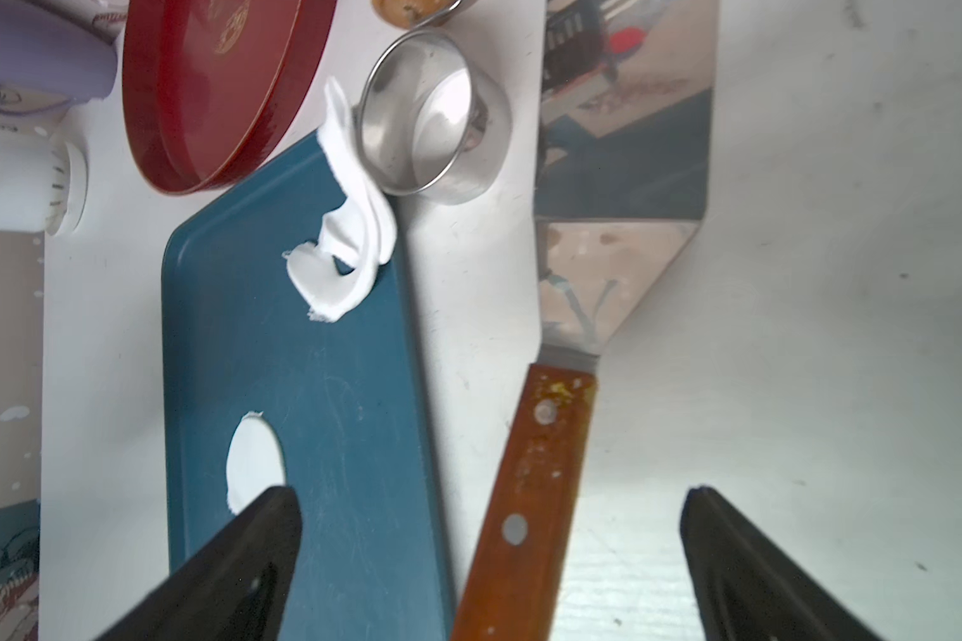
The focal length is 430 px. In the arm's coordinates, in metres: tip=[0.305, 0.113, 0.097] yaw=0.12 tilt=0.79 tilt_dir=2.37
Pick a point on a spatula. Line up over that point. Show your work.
Spatula: at (558, 391)
Where the gripper would land: (549, 469)
Offset right in the image ≈ -0.002 m
Offset up in the image ≈ 0.019 m
Image right, in the arm's axes = (cos(yaw), sin(yaw)) = (cos(0.12), sin(0.12)) = (0.993, 0.120)
Image up, in the arm's axes = (-sin(yaw), cos(yaw)) = (-0.120, 0.993)
Move = offset right × image right + offset up × image up = -0.002 × (0.993, 0.120) + 0.019 × (-0.120, 0.993) = (-0.004, 0.019) m
Goal = tip + move = (0.305, 0.113) + (-0.004, 0.019) = (0.301, 0.132) m
Length of the move = √((-0.004)² + 0.019²) = 0.019 m
Lined up before the move (within 0.02 m)? 0.019 < 0.02, so yes
